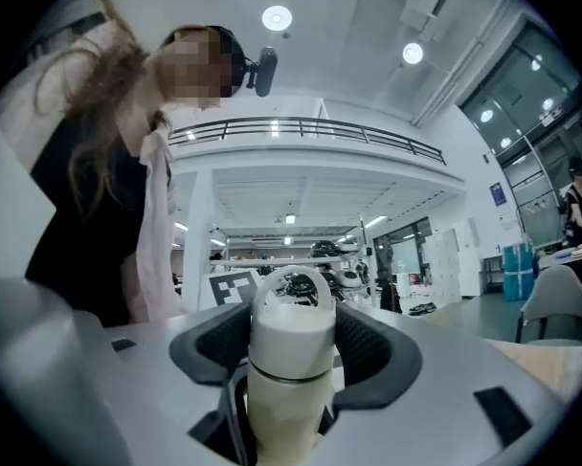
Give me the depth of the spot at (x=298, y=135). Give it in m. 2.27
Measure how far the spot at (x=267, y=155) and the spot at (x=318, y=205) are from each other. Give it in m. 1.99
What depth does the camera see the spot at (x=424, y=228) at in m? 3.73
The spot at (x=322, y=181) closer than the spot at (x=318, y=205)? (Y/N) Y
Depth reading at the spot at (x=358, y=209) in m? 3.83
